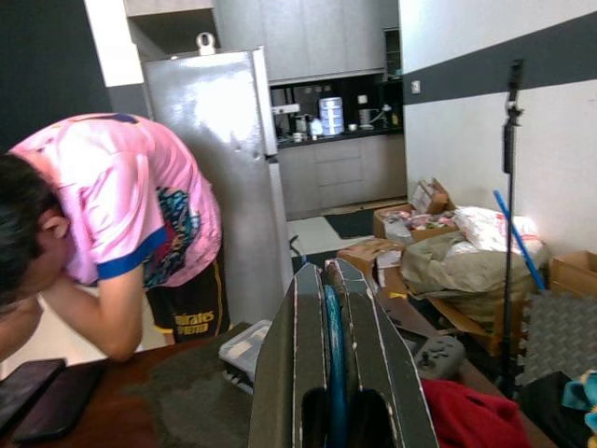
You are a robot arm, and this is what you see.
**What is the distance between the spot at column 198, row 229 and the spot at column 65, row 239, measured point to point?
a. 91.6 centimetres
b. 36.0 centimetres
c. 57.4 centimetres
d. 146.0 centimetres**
b. 36.0 centimetres

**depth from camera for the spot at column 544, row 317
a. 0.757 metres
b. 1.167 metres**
b. 1.167 metres

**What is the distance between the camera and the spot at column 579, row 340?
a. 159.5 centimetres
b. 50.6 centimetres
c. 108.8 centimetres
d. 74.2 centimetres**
c. 108.8 centimetres

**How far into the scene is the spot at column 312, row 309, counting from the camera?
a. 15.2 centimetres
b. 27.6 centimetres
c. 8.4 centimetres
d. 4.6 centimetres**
c. 8.4 centimetres

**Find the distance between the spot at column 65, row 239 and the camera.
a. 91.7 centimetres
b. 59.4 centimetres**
b. 59.4 centimetres

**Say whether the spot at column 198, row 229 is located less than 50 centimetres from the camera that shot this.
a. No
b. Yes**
a. No

